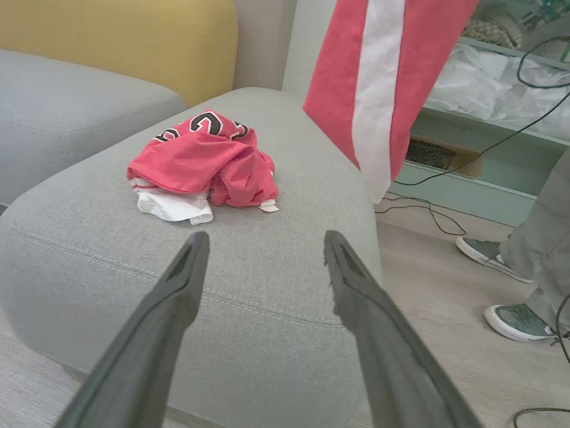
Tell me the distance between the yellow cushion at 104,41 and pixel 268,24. 62.1 cm
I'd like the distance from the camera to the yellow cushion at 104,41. 101.1 cm
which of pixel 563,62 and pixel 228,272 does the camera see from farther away pixel 563,62
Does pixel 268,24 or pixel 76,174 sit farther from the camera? pixel 268,24
